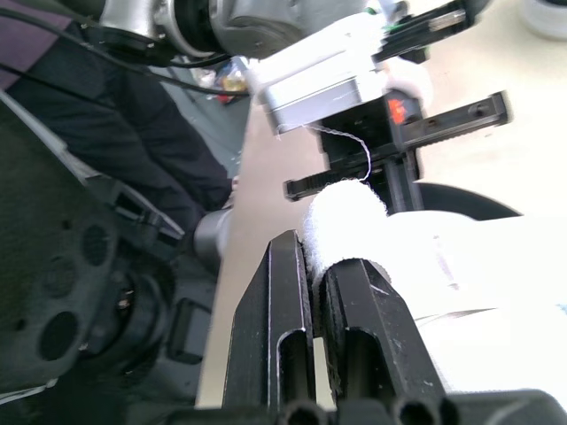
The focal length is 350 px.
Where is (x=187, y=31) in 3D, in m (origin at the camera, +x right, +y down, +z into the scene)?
(-0.066, -0.124, 0.233)

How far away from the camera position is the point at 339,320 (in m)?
0.06

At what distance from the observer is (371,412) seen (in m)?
0.05

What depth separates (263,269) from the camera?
7.5 centimetres

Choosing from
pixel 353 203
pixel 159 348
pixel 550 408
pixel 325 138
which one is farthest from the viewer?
pixel 159 348

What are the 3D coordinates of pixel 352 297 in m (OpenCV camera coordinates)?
(0.013, 0.015, 0.065)

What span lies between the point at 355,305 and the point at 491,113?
4.89 inches

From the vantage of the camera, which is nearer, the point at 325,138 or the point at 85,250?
the point at 325,138

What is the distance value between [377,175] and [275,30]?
4.05 inches

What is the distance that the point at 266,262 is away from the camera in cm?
7.6

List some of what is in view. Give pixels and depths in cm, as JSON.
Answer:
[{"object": "white strap", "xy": [347, 213], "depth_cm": 8.4}]

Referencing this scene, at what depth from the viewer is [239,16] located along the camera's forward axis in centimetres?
19.8

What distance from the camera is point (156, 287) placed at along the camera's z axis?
1.091 feet

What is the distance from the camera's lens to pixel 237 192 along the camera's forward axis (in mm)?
294

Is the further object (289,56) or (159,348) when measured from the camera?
(159,348)

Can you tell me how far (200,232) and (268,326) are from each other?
0.36 meters

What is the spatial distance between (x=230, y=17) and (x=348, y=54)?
0.12 m

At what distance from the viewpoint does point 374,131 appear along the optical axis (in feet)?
0.52
